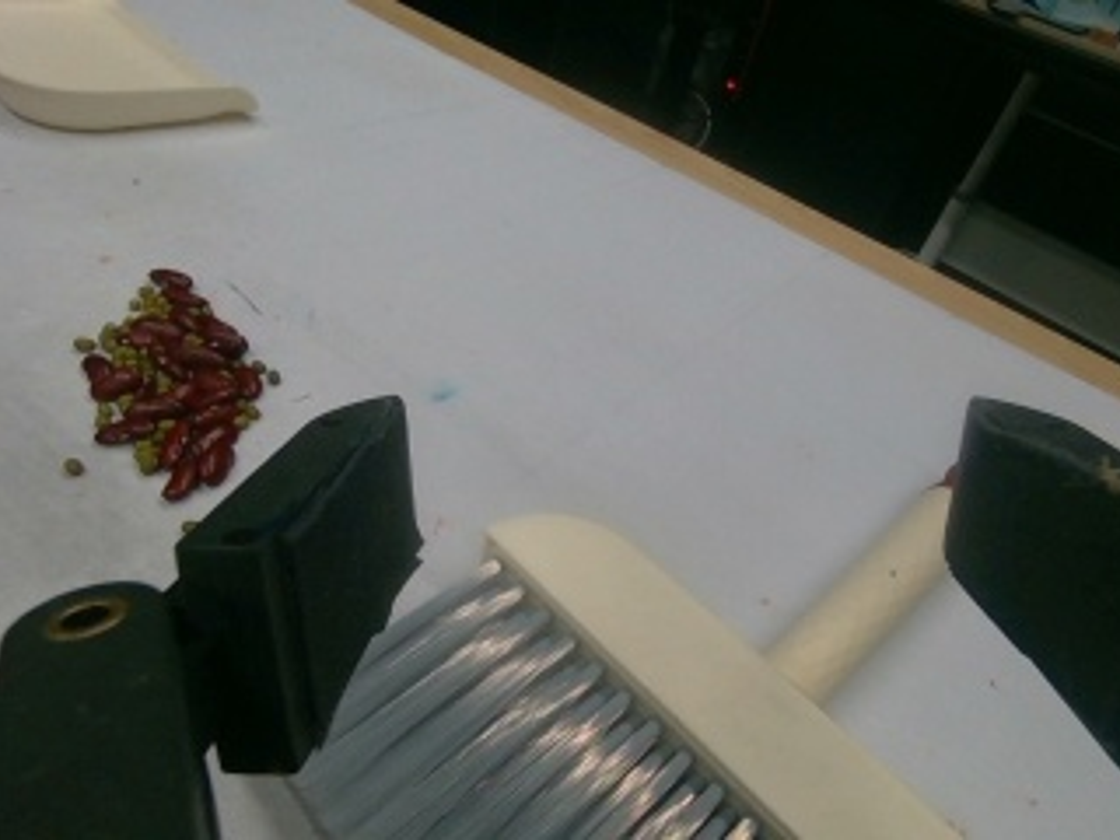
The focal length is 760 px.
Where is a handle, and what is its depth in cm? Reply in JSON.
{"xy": [838, 635], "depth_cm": 23.1}
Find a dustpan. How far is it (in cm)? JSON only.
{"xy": [78, 68], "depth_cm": 38.8}
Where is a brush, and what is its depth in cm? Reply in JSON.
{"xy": [565, 708], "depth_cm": 18.9}
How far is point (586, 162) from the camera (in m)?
0.461
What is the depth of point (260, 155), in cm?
36.9
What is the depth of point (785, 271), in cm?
41.6
